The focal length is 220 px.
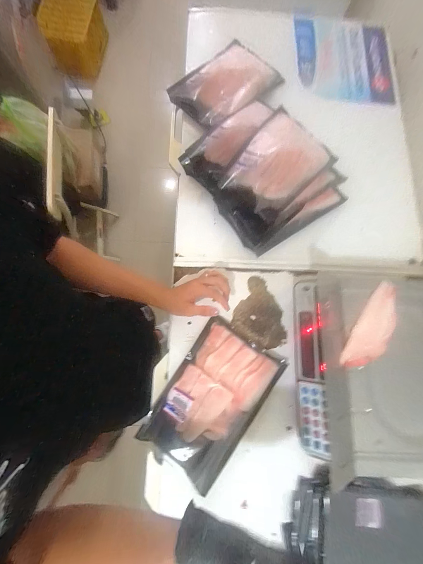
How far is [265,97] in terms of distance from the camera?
65.4 centimetres

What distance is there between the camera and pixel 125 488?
0.410 m

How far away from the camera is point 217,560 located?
0.275 metres

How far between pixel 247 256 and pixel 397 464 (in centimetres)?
47.0

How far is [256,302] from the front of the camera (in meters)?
0.538

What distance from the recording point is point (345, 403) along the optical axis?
41.5 cm

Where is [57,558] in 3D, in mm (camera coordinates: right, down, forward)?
(-195, 349, 284)

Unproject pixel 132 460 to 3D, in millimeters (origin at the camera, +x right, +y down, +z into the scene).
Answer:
(-155, 352, 441)

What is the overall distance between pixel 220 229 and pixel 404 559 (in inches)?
30.27

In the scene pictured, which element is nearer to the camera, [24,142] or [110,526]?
[110,526]

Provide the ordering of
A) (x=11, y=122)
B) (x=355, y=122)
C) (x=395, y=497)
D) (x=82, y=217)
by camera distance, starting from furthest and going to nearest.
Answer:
(x=82, y=217), (x=11, y=122), (x=355, y=122), (x=395, y=497)

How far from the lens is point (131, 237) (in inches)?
66.00

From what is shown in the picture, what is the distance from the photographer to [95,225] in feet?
5.008

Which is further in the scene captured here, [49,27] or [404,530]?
[49,27]

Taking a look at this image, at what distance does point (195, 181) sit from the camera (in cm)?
59.1

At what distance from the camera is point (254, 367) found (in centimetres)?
48.4

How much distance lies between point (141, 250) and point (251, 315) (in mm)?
1325

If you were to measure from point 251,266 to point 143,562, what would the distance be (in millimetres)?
510

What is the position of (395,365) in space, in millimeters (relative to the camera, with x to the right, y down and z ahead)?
(357, 161, 434)

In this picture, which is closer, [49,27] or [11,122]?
[11,122]

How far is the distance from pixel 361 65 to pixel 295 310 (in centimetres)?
79.4

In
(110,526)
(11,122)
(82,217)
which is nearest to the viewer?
(110,526)

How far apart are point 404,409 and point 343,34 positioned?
1.125m
